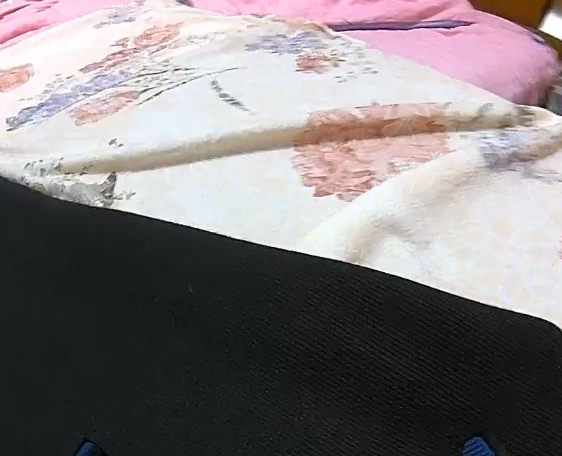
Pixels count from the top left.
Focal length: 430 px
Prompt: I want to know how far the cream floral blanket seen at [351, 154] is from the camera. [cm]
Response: Around 23.6 centimetres.

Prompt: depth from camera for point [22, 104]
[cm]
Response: Close to 35.4 centimetres.

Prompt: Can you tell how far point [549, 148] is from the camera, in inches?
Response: Its depth is about 10.1 inches.

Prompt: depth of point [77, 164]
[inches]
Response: The camera is 9.4 inches from point [77, 164].

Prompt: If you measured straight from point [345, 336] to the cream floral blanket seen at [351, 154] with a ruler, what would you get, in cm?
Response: I get 14.1 centimetres.

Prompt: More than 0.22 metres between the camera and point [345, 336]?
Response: No.

